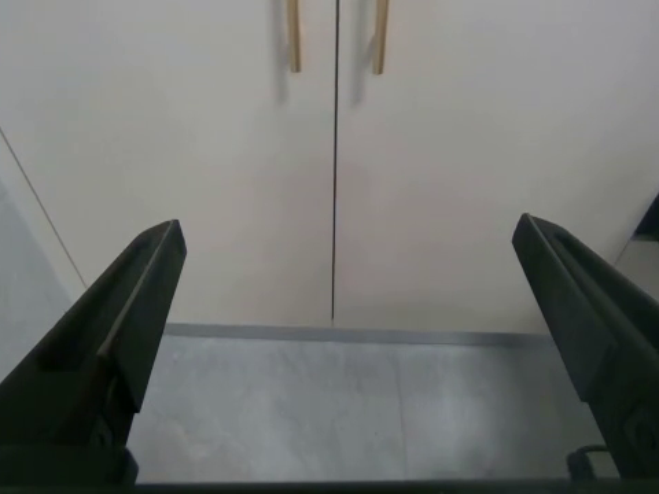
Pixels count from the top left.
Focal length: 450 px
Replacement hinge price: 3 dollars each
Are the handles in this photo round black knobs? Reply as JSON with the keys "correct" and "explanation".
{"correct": false, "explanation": "They are straight, gold-coloured bars, not round black knobs."}
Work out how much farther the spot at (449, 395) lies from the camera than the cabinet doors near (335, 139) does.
10.2 inches
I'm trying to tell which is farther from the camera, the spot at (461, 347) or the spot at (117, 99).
The spot at (461, 347)
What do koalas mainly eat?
Koalas mainly eat eucalyptus leaves.
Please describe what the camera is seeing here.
The camera faces a pair of pale, closed doors with slim bar handles near the top of the view. Below them is a grey floor. Two dark gripper fingers reach in from the left and right edges.
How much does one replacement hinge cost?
One replacement hinge costs 3 dollars.
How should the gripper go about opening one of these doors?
Close the fingers gently around one of the vertical bar handles and pull it slowly outward.
